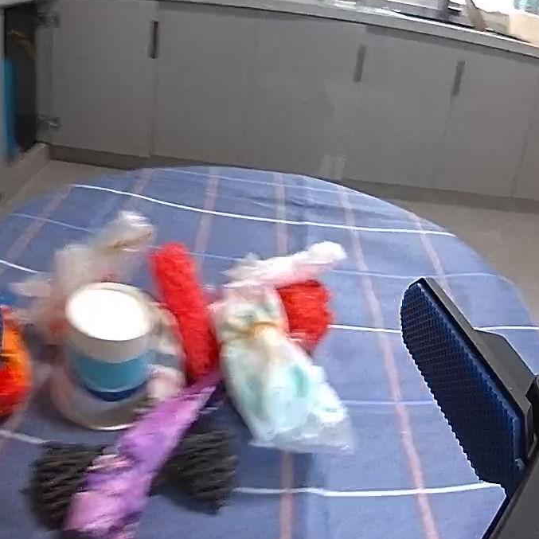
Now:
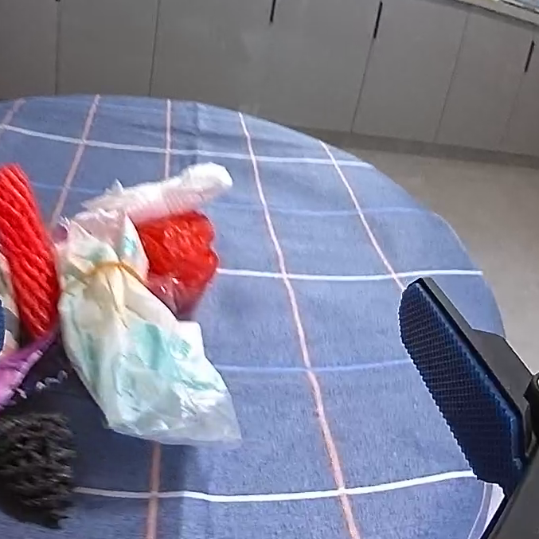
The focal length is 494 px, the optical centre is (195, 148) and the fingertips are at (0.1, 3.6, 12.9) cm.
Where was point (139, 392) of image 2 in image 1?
[292, 412]
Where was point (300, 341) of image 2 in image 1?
[392, 381]
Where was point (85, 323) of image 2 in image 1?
[249, 365]
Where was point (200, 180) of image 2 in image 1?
[322, 256]
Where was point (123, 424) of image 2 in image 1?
[279, 435]
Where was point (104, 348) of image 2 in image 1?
[266, 383]
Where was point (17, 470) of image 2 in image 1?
[197, 472]
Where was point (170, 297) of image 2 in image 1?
[301, 346]
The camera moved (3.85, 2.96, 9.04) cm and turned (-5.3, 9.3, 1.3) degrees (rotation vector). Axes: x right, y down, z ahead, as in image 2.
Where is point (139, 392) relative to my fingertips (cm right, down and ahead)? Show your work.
Match in image 1: (292, 412)
Lens distortion: too large to triangulate
Estimated depth ≈ 17.5 cm
Right of the camera ≈ -2.2 cm
Down from the camera ≈ 9.5 cm
Offset = (right, down, depth) - fingertips = (-2.2, 9.5, 17.5) - (0.1, 3.6, 12.9) = (-2.3, 5.9, 4.6) cm
Is that point where the fingertips would close? no
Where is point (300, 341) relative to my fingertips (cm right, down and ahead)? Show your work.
Match in image 1: (392, 381)
Lens distortion: too large to triangulate
Estimated depth ≈ 29.7 cm
Right of the camera ≈ 6.8 cm
Down from the camera ≈ 12.5 cm
Offset = (right, down, depth) - fingertips = (6.8, 12.5, 29.7) - (0.1, 3.6, 12.9) = (6.7, 8.9, 16.8) cm
Is that point where the fingertips would close? no
